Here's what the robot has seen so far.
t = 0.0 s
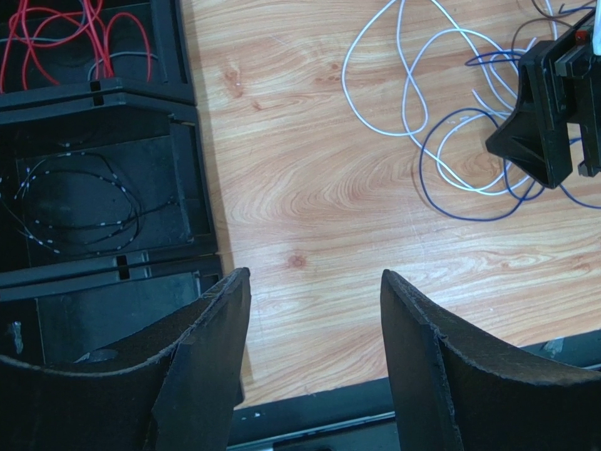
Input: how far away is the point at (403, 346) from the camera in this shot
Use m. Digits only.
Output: 0.109
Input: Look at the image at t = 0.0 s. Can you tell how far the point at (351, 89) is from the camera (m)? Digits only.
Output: 0.364
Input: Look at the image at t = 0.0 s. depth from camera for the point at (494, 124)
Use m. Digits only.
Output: 0.362
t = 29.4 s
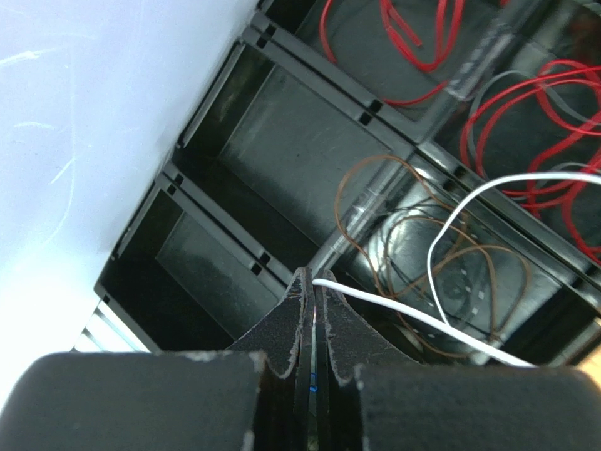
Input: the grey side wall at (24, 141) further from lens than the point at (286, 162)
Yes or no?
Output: No.
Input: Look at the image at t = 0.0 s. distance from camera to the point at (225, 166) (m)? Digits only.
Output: 0.363
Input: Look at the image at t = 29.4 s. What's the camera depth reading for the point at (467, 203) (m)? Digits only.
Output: 0.236
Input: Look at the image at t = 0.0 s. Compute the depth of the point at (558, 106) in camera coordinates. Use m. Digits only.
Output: 0.245
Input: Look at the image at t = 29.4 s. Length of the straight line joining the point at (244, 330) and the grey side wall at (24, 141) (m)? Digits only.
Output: 0.226
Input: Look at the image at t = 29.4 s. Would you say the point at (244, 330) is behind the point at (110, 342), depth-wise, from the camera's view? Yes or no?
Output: No.
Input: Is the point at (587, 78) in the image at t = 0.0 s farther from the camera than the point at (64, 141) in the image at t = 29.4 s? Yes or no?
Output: No.
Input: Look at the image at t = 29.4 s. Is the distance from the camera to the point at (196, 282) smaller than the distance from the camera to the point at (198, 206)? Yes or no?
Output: No.
